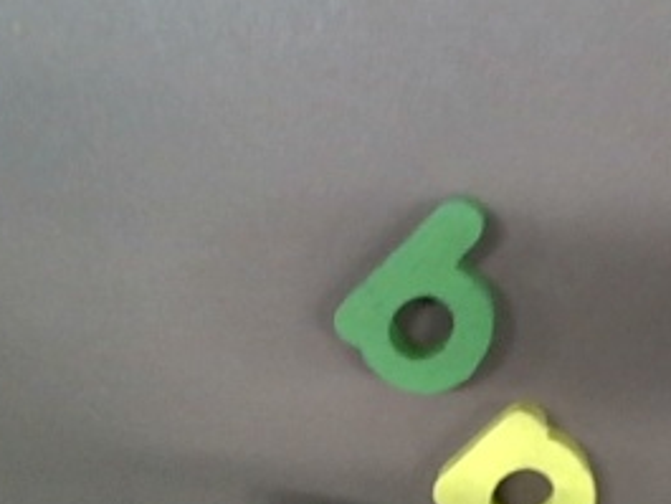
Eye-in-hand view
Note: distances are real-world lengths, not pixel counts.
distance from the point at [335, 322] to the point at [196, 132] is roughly 4cm
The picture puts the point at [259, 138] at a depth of 18cm.
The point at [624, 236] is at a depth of 17cm.
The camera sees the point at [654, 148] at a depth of 16cm.
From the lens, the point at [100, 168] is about 18cm away.
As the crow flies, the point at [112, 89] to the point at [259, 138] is 3cm.
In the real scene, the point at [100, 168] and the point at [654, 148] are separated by 10cm, point to point.
